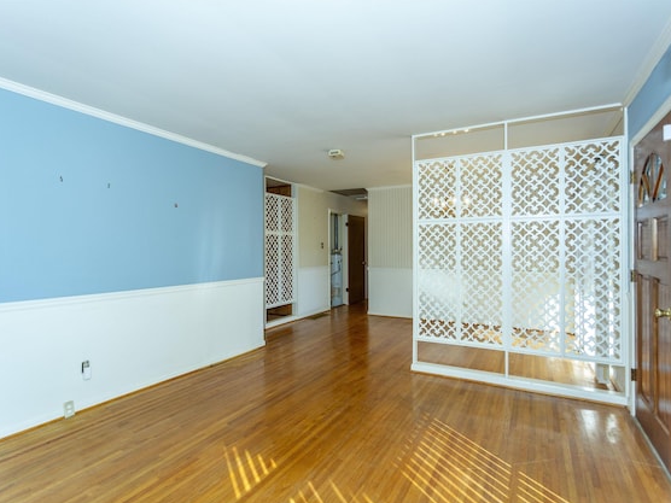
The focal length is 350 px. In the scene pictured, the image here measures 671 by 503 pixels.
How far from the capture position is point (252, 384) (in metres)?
3.45

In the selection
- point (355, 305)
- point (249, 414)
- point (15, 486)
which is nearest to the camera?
point (15, 486)

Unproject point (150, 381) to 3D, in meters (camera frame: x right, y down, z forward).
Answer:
(-1.77, 1.25, 3.37)

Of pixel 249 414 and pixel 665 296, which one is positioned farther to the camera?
pixel 249 414

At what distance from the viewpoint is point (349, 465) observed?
84.5 inches

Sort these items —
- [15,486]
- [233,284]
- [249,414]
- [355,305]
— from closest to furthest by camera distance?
1. [15,486]
2. [249,414]
3. [233,284]
4. [355,305]

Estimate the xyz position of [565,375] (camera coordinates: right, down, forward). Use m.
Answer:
(2.29, 1.24, 3.55)

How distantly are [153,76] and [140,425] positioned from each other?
252 centimetres

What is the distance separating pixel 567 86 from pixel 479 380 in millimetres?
2645

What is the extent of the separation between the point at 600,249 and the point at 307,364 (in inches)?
124

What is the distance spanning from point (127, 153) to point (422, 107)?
2.66 metres

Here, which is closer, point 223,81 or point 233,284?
point 223,81

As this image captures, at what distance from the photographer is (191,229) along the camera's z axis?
383 centimetres

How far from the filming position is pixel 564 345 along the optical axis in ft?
10.3

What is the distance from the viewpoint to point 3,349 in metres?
2.44

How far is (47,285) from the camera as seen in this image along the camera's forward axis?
8.76 feet

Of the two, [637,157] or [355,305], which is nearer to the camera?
[637,157]

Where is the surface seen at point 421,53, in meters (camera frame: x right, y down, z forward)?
(0.52, -1.20, 2.15)

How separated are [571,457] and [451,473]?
80cm

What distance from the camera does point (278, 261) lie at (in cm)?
594

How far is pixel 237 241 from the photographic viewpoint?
4452mm

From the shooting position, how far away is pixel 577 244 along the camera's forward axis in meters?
3.15

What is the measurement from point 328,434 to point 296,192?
464 cm
